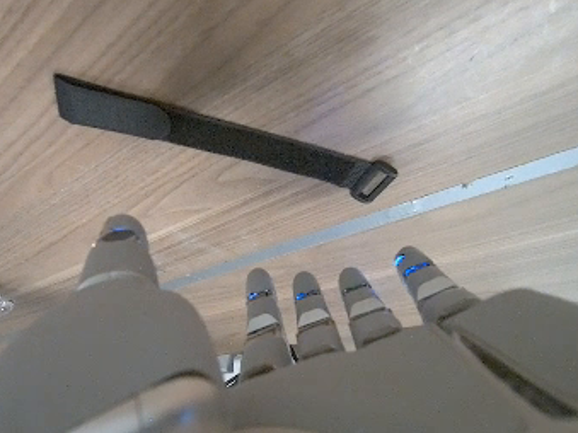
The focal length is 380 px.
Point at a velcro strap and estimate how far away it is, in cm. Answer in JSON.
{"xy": [210, 133], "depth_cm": 21.5}
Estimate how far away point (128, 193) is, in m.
0.271
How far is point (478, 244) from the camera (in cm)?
31.1
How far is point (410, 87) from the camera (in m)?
0.187
